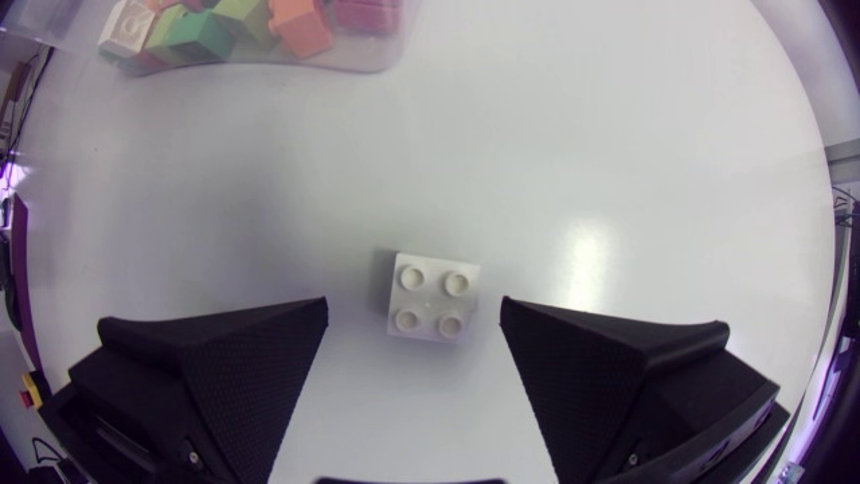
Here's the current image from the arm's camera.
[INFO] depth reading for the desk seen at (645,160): 13 cm.
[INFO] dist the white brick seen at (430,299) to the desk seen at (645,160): 13 cm.
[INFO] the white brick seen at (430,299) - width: 3 cm.
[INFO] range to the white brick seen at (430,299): 11 cm.
